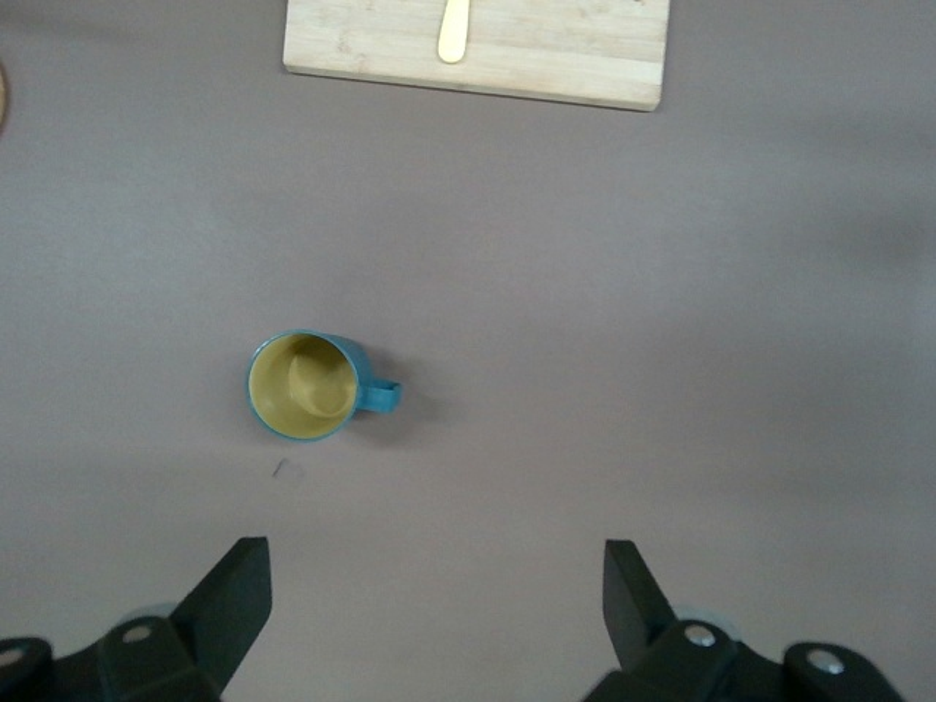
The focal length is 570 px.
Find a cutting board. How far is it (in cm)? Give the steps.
Location: (590, 51)
Opposite edges: (284, 55), (663, 55)
Apparent size = 663 - 284 = 379 px
Physical size ~ 32.9 cm
Distance = focal length * physical size / apparent size = 570 * 32.9 / 379 = 49.5 cm
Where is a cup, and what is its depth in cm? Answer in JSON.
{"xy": [310, 379], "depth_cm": 50.2}
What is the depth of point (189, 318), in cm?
50.3
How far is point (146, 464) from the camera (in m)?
0.51
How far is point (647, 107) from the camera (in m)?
0.50
